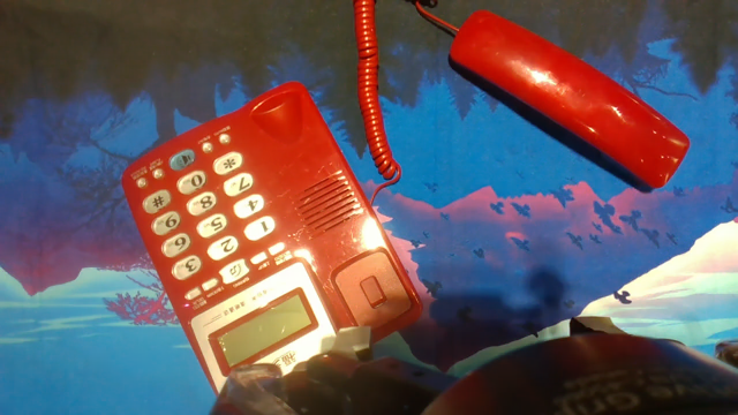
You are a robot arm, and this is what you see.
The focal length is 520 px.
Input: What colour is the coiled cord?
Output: The coiled cord is red.
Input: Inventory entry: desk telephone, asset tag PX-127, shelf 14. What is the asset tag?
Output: The asset tag is PX-127.
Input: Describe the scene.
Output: A corded desk telephone lies upside down to the camera on a surface printed with a landscape of trees, mountains and sky. Its handset is off the base and rests to the upper right, with the coiled cord between them. Part of a dark gripper shows along the bottom edge.
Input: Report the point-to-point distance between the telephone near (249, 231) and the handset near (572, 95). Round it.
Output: 26 centimeters
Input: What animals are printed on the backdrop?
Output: The backdrop is printed with small dark birds in flight.
